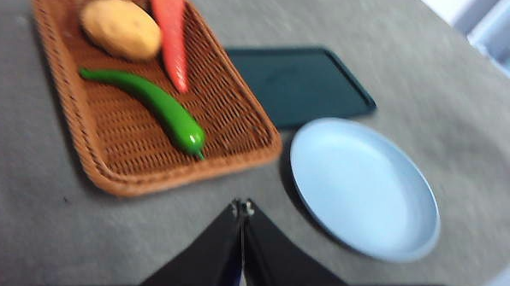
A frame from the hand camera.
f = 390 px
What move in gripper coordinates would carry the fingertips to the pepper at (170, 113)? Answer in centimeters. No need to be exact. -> Left by 8 cm / down by 5 cm / forward by 27 cm
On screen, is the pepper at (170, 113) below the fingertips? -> No
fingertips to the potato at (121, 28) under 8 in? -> No
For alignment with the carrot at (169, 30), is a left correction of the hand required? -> Yes
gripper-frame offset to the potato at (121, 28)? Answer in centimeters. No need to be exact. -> Left by 13 cm / up by 3 cm / forward by 33 cm
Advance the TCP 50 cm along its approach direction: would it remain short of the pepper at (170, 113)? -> No
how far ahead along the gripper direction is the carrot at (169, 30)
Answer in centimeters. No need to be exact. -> 37 cm
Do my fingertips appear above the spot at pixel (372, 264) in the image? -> Yes
